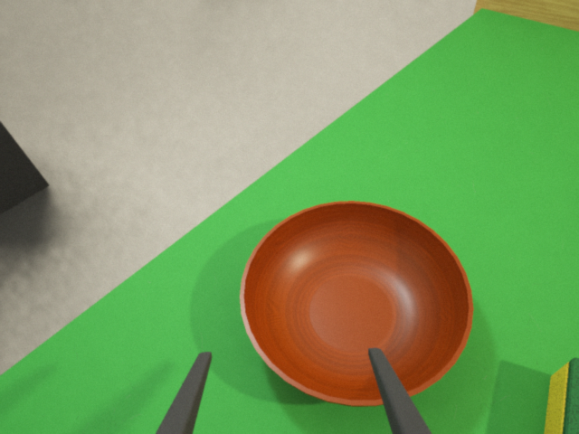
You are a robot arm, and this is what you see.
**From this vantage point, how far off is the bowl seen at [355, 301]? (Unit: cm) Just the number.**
33.2

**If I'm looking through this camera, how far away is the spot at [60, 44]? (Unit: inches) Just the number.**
86.4

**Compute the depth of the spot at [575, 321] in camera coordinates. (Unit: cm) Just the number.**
31.0

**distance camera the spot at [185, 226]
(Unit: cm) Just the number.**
127.1

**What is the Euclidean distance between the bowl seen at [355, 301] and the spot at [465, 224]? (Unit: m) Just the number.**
0.136

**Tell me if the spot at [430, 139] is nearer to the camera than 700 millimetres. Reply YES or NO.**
YES

